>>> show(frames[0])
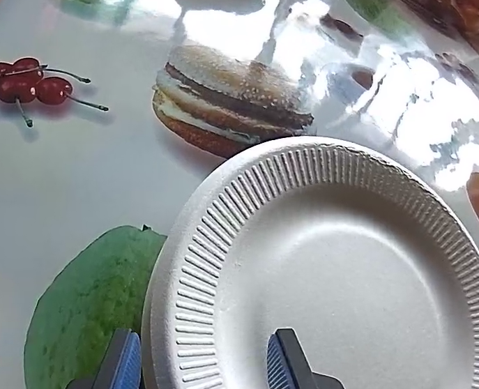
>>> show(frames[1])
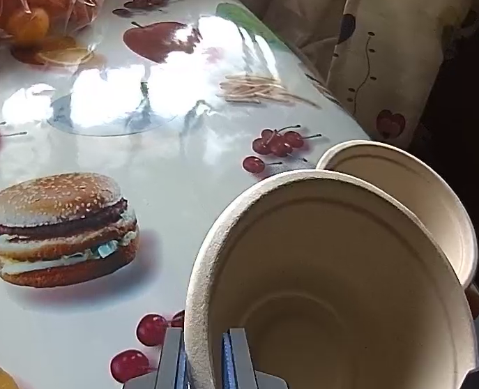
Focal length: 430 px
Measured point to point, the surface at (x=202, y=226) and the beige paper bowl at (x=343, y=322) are 12.7 centimetres apart.
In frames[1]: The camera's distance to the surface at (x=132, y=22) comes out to 43.1 centimetres.
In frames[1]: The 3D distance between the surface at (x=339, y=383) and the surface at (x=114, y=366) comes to 11.4 centimetres.
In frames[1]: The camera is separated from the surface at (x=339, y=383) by 17.2 centimetres.
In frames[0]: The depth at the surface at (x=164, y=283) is 14.1 centimetres.
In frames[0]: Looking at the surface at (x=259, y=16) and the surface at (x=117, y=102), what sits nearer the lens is the surface at (x=117, y=102).
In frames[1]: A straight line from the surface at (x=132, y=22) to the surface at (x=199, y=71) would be 11.2 centimetres long.
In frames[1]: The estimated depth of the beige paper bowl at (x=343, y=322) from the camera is 18.0 centimetres.
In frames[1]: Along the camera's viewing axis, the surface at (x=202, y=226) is 28.0 centimetres out.
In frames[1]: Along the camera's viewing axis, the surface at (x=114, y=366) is 20.2 centimetres out.
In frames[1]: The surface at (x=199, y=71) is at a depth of 39.4 centimetres.
